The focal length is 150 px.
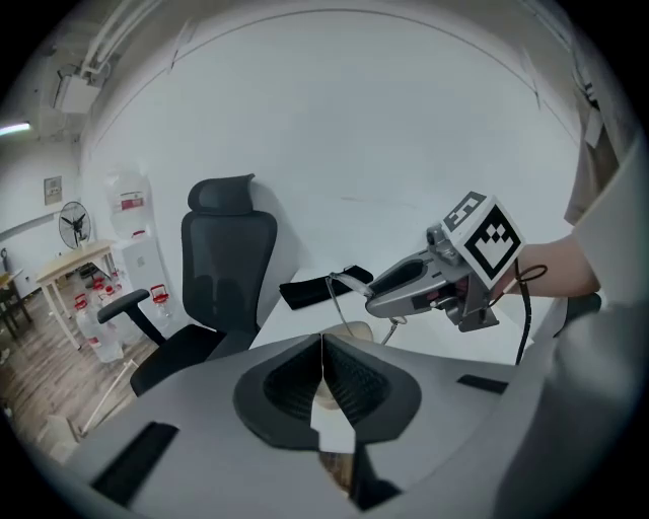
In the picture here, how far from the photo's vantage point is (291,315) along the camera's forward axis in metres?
0.394

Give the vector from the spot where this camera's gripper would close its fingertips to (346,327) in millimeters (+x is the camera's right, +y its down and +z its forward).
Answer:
(36, 85, 183)

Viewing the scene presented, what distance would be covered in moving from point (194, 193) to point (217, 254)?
29.6 centimetres

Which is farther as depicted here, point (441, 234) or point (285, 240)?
point (285, 240)

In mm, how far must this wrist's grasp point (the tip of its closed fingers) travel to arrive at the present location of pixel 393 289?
102

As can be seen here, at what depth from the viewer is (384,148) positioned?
0.482 metres

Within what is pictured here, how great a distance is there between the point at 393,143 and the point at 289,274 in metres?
0.708

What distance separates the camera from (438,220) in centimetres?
54.5

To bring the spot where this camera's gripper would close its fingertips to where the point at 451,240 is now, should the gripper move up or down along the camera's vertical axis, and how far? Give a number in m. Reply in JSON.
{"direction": "up", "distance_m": 0.071}

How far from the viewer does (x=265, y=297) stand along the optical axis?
2.515 feet

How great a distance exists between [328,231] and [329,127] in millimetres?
416

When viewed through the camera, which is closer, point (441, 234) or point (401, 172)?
point (441, 234)

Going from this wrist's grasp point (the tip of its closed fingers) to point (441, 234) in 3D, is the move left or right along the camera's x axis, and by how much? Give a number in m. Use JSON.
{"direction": "right", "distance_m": 0.137}

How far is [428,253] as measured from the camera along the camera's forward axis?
0.634 ft

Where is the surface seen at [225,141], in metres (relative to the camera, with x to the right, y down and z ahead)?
(-0.444, -0.534, 0.515)

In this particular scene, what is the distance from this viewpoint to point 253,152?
53.2cm

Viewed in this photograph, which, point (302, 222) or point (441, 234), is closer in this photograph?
point (441, 234)

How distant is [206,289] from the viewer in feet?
1.939

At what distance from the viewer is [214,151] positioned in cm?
53.4

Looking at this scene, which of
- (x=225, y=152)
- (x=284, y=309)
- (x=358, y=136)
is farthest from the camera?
(x=225, y=152)

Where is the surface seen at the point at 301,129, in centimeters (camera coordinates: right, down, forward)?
(-8.8, -50.8, 48.5)

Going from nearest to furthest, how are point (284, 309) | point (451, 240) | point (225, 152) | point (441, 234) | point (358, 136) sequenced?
point (451, 240) → point (441, 234) → point (284, 309) → point (358, 136) → point (225, 152)

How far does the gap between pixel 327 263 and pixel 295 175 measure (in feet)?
1.267

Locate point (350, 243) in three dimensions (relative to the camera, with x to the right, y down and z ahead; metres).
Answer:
(0.108, -0.066, 0.627)

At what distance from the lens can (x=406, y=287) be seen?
0.163m

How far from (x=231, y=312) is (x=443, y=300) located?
2.401 feet

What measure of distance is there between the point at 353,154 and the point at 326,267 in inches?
18.62
